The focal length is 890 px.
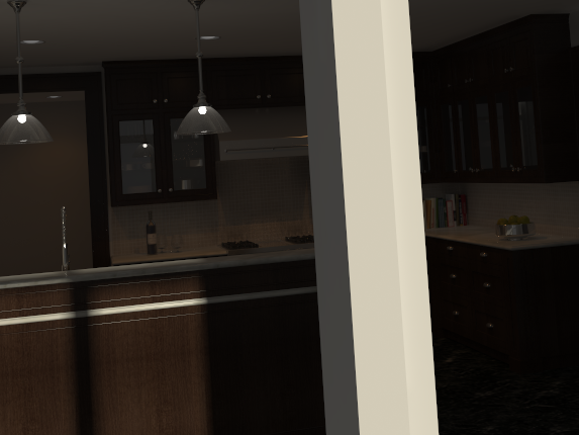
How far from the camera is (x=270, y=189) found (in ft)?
27.4

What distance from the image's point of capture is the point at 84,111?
11397mm

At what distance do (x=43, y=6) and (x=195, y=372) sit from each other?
7.32 ft

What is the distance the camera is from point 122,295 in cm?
484

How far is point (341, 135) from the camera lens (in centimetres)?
108

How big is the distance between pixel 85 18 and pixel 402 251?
189 inches

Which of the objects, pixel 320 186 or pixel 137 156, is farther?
pixel 137 156

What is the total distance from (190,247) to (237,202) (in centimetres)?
58

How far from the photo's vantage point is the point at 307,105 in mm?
1211

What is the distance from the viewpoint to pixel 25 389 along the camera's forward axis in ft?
15.6

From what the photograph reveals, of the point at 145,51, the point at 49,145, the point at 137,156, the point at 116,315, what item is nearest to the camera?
the point at 116,315

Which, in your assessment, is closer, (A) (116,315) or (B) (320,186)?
(B) (320,186)

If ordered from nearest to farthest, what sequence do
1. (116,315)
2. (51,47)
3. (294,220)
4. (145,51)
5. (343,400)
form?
(343,400) → (116,315) → (51,47) → (145,51) → (294,220)

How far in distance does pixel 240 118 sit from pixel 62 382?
3582 mm

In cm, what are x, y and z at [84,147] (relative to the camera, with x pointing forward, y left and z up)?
(1142, 259, 90)

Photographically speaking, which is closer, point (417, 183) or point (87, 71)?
point (417, 183)

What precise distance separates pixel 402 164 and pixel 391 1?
0.22 m

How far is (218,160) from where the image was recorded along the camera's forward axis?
304 inches

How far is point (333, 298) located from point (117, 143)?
268 inches

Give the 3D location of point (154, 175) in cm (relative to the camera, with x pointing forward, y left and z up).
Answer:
(783, 117, 37)

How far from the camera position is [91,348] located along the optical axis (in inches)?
190

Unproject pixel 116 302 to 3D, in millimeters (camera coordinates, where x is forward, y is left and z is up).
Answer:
(4831, 902, -439)

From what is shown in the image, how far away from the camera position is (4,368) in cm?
473
